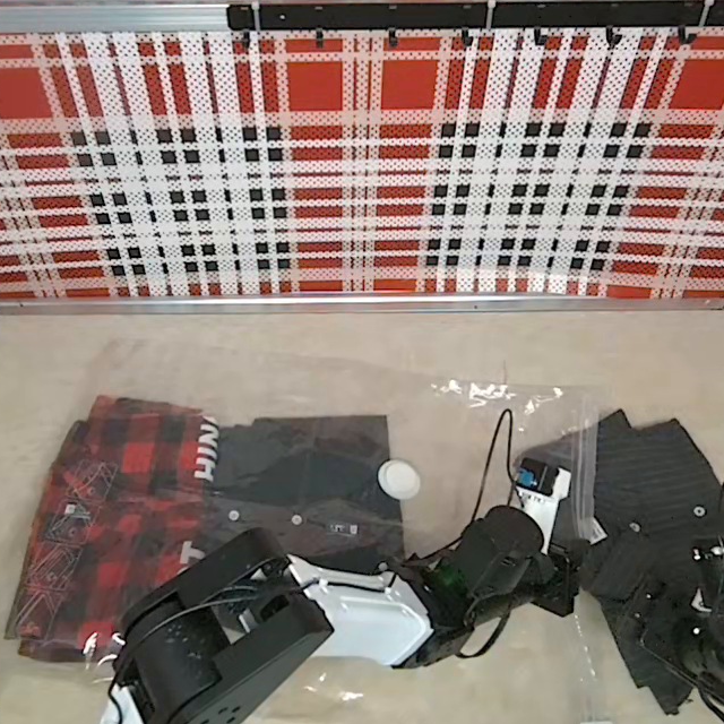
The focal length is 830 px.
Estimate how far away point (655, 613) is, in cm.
76.4
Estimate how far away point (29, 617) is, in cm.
88.9
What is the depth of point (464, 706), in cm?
86.5
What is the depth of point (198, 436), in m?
1.04
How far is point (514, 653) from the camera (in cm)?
89.5
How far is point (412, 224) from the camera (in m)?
1.21
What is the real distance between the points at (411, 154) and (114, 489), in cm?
57.6
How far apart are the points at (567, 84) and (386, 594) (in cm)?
68.9
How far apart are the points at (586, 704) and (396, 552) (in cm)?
25.7
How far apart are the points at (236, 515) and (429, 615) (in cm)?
34.0
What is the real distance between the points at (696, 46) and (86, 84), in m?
0.73
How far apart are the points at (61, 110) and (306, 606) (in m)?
0.76
